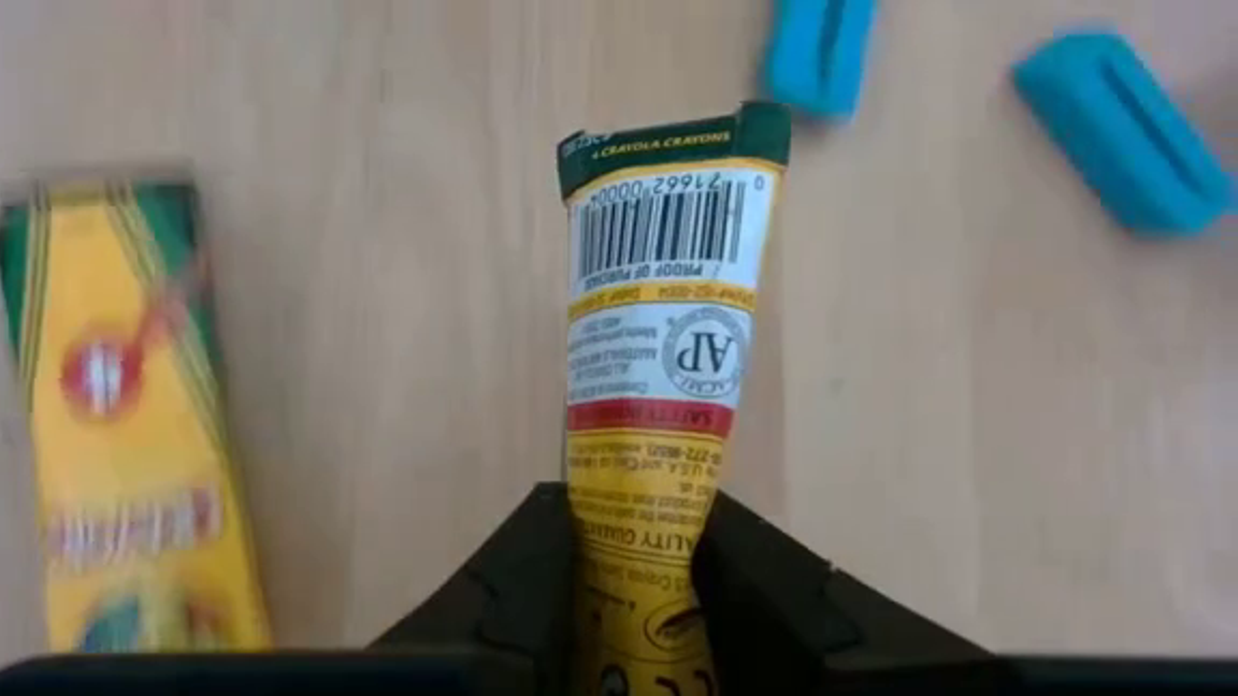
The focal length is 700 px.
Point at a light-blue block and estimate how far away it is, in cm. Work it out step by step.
Location: (1135, 149)
Edges: (1051, 41), (1199, 231)
Span in pixels = sqrt((1199 - 1051)^2 + (231 - 41)^2) = 241 px
Real span ≈ 5.9 cm
Depth = focal length * real span / span in pixels = 700 * 5.9 / 241 = 17.1 cm
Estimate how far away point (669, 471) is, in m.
0.08
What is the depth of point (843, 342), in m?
0.17
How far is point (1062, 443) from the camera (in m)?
0.17
